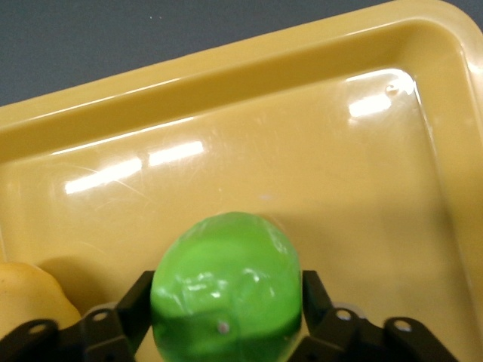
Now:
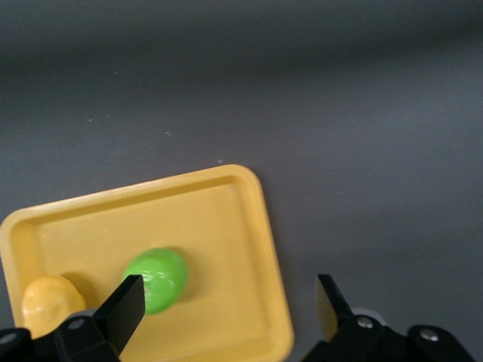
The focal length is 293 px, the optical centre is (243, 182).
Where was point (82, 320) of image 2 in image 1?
on the gripper
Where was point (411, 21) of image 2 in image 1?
out of view
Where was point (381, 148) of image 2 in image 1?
out of view
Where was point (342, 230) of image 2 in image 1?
out of view
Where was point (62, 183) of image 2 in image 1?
[46, 83]
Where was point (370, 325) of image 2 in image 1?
on the gripper
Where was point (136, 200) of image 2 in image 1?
[189, 102]
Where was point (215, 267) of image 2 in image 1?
[360, 254]
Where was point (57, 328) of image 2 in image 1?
on the gripper
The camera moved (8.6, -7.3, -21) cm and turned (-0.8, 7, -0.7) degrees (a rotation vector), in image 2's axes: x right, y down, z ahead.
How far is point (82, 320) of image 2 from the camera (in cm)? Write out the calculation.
In image 1: it moves with the camera, so can't triangulate
Depth: about 10.7 cm
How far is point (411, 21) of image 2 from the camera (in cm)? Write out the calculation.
In image 1: out of view, so can't triangulate
Depth: about 41.3 cm
